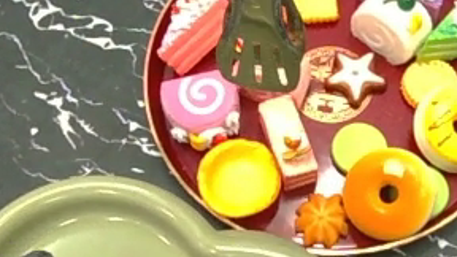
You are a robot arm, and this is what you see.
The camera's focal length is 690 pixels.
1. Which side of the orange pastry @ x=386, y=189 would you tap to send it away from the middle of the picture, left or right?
Left.
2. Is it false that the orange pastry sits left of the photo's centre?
Yes.
